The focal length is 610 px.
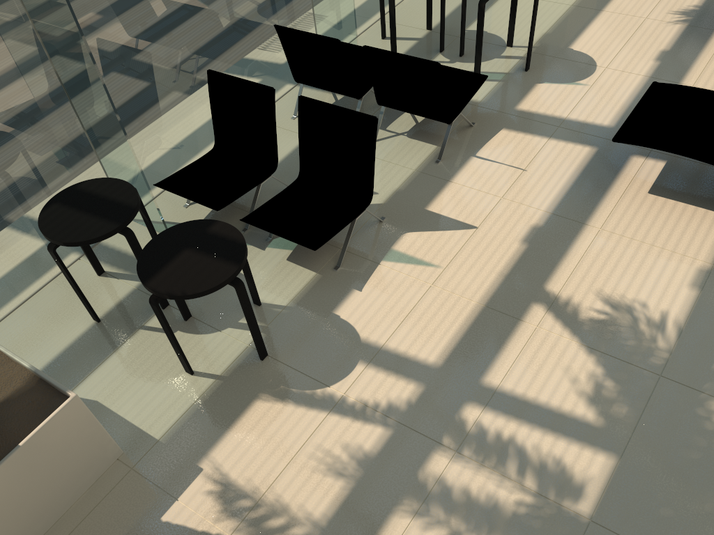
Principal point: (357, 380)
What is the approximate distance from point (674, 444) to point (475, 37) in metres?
5.12

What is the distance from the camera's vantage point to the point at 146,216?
450 centimetres

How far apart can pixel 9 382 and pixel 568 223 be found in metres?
4.02

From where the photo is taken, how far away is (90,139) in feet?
15.2

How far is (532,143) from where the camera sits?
5.35 meters

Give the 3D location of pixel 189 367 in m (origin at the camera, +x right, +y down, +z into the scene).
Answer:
(-1.13, -0.09, 4.10)

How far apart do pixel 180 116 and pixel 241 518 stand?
3.65m

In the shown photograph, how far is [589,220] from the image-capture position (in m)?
4.71

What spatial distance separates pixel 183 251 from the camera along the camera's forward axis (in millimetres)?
3752

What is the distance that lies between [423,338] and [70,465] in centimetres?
234

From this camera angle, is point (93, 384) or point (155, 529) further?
point (93, 384)

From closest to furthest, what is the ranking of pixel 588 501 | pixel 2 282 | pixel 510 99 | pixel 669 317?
pixel 588 501 < pixel 669 317 < pixel 2 282 < pixel 510 99

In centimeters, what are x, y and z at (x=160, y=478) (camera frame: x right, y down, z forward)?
(-120, 60, 370)

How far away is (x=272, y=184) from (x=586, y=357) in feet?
10.1

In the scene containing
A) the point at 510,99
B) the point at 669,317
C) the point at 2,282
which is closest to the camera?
the point at 669,317

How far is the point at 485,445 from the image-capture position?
11.9ft

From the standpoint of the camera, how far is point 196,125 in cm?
544

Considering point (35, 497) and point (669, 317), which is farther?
point (669, 317)

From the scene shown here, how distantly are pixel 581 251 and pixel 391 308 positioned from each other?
1.49m

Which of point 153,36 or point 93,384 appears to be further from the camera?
point 153,36

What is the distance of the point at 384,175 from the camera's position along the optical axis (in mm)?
5277

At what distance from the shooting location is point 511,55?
6.28 meters

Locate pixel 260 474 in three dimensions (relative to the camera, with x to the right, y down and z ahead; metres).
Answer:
(-0.58, 0.56, 3.66)
